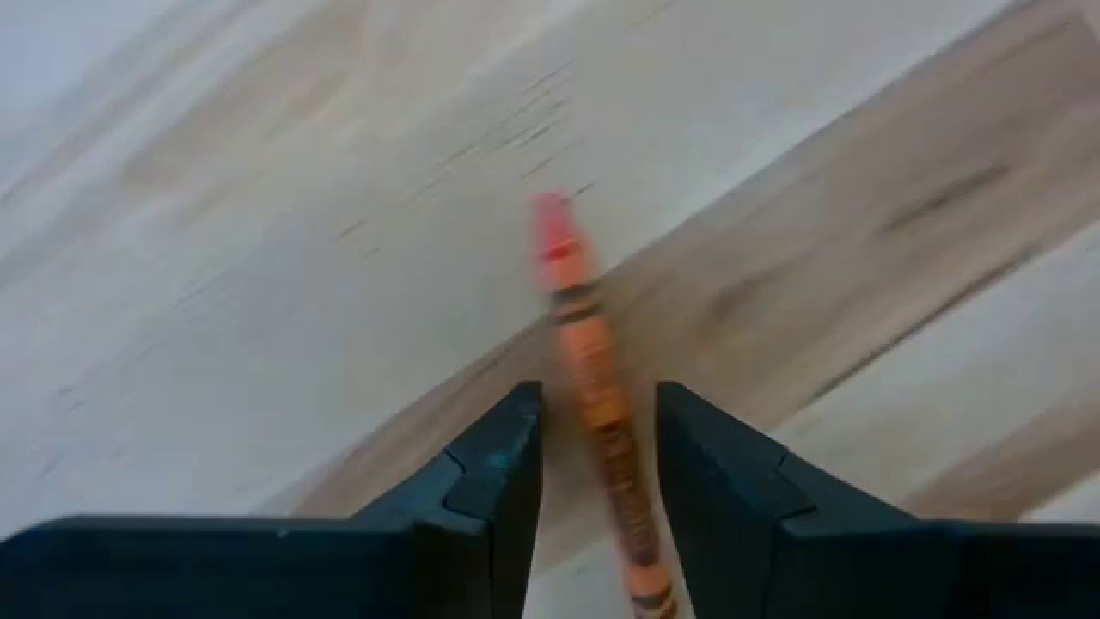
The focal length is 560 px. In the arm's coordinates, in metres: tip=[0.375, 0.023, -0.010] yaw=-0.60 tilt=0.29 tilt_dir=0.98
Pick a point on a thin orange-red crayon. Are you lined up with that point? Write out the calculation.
Thin orange-red crayon: at (588, 353)
Spot straight below the gripper: (605, 411)
Gap right in the picture ≈ -0.003 m
Gap up in the picture ≈ 0.011 m
Picture right, in the arm's axes = (cos(yaw), sin(yaw)) = (cos(-0.60), sin(-0.60)) = (0.825, -0.565)
Picture up, in the arm's axes = (-sin(yaw), cos(yaw)) = (0.565, 0.825)
Move = gap right × picture right + gap up × picture up = -0.003 × (0.825, -0.565) + 0.011 × (0.565, 0.825) = (0.004, 0.011) m
Target = tip + move = (0.375, 0.023) + (0.004, 0.011) = (0.379, 0.034) m
Distance to move = √(0.004² + 0.011²) = 0.012 m
Lined up (within 0.02 m)? 0.012 < 0.02, so yes
